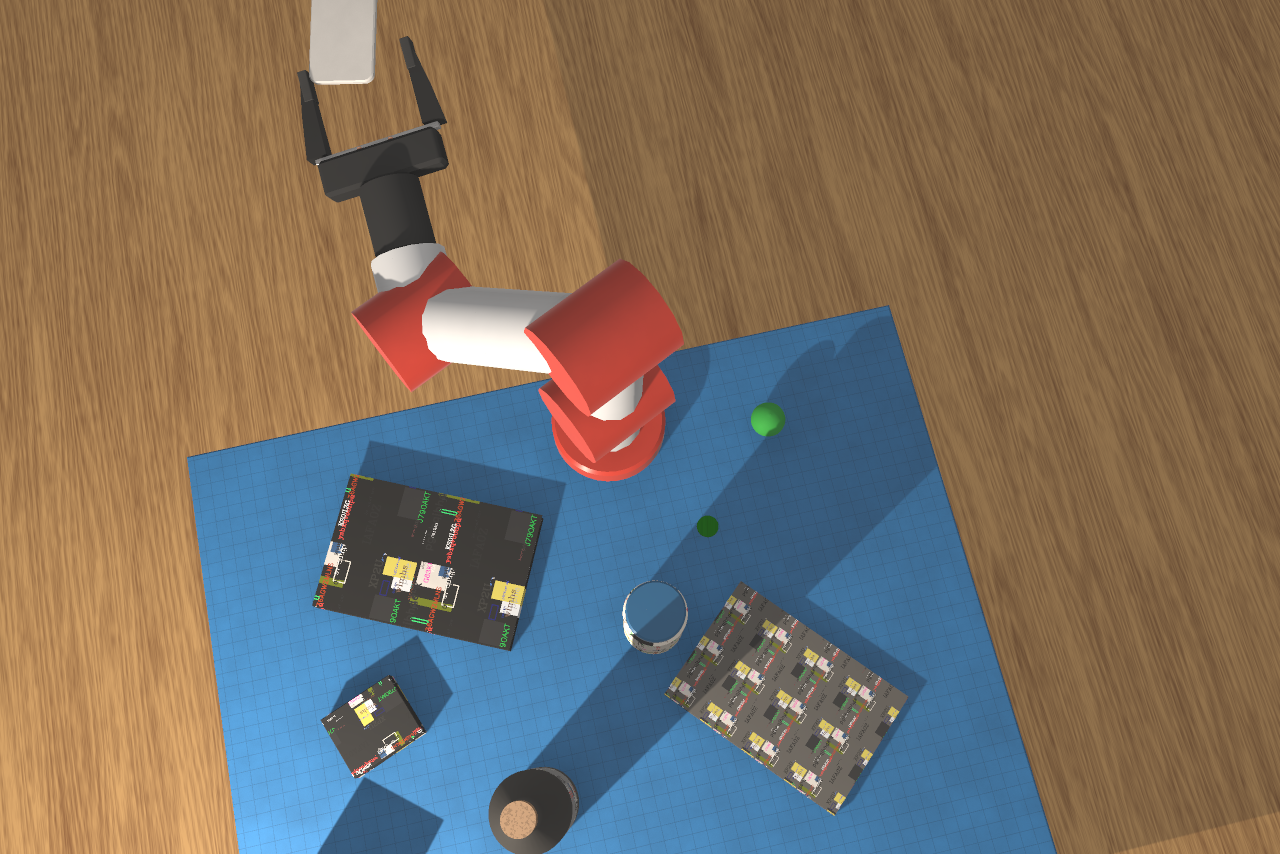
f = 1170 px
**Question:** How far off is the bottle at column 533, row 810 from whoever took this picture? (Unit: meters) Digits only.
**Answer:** 0.97

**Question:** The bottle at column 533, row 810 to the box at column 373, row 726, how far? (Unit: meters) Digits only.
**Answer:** 0.34

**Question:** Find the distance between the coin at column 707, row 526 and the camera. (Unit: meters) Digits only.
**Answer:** 1.34

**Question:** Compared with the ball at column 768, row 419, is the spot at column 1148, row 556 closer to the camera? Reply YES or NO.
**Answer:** NO

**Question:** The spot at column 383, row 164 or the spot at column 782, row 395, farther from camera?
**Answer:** spot at column 782, row 395

